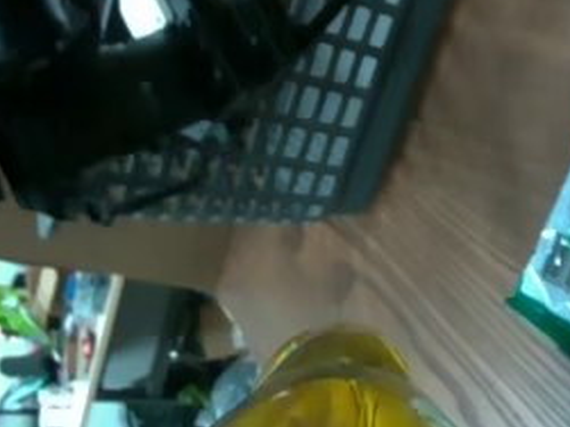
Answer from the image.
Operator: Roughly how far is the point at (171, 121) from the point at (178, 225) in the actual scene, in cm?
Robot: Approximately 57.0 cm.
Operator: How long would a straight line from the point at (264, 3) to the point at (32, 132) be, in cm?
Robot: Approximately 13.1 cm.
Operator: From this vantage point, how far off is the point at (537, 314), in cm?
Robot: Approximately 44.2 cm.
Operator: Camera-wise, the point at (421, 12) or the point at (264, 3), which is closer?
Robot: The point at (264, 3).
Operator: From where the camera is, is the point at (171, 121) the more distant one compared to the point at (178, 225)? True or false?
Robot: False.
